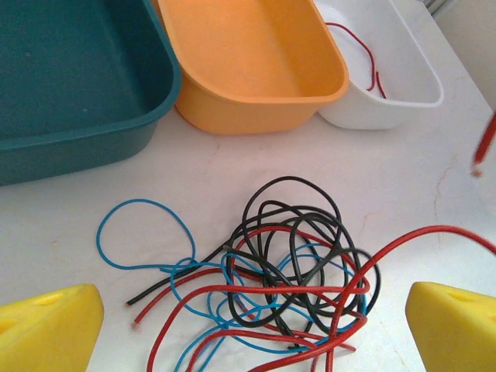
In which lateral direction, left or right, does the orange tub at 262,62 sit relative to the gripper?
To grasp the orange tub at 262,62, the jaws have to slide right.

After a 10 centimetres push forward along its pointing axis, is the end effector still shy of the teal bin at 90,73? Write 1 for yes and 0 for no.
1

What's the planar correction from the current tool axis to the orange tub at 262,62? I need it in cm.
Aligning the claw with the orange tub at 262,62 in the tool frame takes 1.2 centimetres right and 4.9 centimetres up.

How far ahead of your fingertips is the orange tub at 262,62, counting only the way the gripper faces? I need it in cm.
The along-axis distance from the fingertips to the orange tub at 262,62 works out to 29.3 centimetres.

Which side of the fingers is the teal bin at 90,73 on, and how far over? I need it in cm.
Relative to the jaws, the side-to-side position of the teal bin at 90,73 is 13.3 centimetres left.

